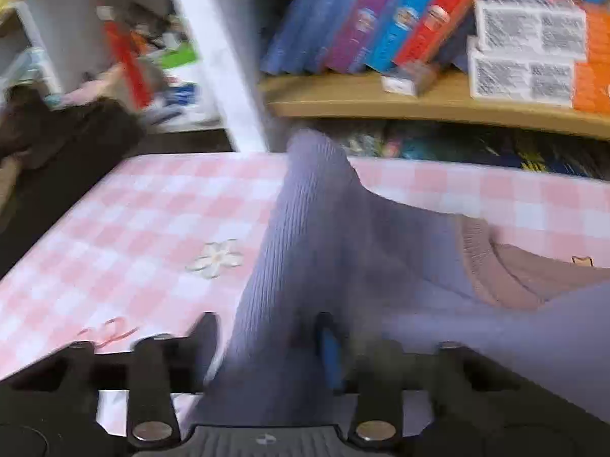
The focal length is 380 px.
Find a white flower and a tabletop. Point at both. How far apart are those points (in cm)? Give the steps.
White flower: at (218, 256), depth ≈ 26.8 cm
Tabletop: at (134, 238), depth ≈ 31.9 cm
Gap across the image ≈ 8.1 cm
Depth gap = 31.9 - 26.8 = 5.1 cm
Straight-line distance = sqrt(gap across the image^2 + depth gap^2) = sqrt(8.1^2 + 5.1^2) = 9.6 cm
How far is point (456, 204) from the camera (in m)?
0.233
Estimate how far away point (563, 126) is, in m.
0.213
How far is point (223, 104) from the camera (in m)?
0.350
